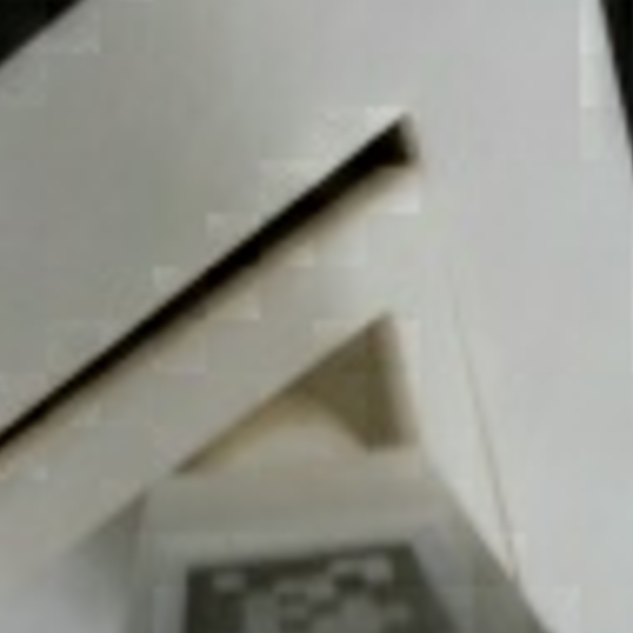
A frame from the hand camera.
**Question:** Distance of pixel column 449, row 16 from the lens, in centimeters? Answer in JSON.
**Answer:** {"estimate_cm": 10.9}

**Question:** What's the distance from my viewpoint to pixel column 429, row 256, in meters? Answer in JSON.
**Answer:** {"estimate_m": 0.111}

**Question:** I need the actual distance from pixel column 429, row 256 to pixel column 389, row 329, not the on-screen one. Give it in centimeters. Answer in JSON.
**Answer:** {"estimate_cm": 0.6}

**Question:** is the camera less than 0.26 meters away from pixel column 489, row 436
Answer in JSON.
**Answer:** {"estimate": true}

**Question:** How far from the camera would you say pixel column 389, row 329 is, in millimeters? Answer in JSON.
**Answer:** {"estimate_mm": 113}

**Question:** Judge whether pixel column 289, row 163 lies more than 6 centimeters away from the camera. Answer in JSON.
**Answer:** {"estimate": true}

